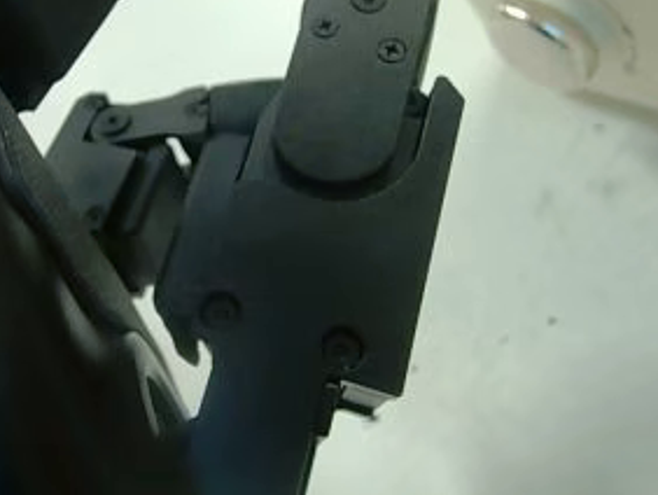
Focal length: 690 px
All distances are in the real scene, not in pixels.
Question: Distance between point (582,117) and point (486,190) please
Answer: Best guess: 3.7 cm.

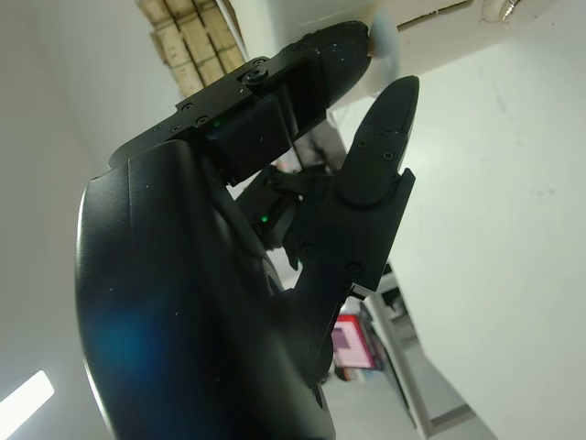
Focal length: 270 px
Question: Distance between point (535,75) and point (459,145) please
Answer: Best guess: 9.8 cm.

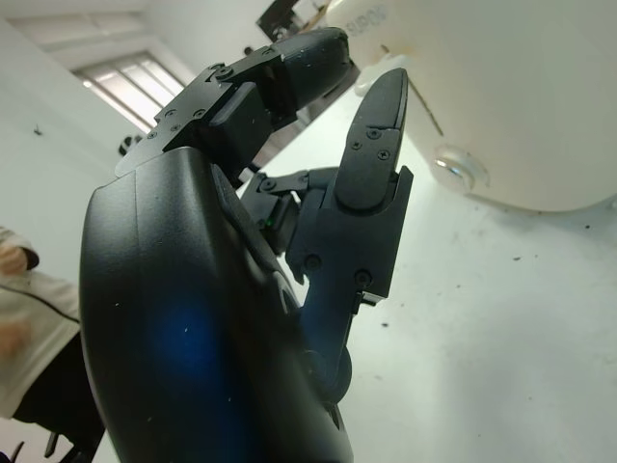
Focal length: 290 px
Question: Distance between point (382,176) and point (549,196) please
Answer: Best guess: 14.3 cm.

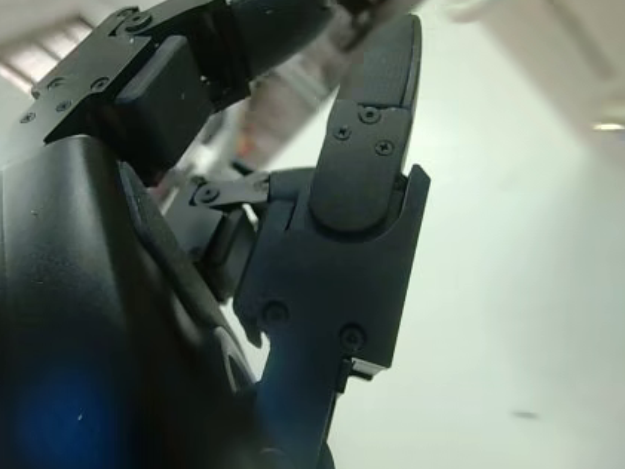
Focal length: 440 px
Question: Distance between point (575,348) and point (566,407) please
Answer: Best guess: 2.9 cm.

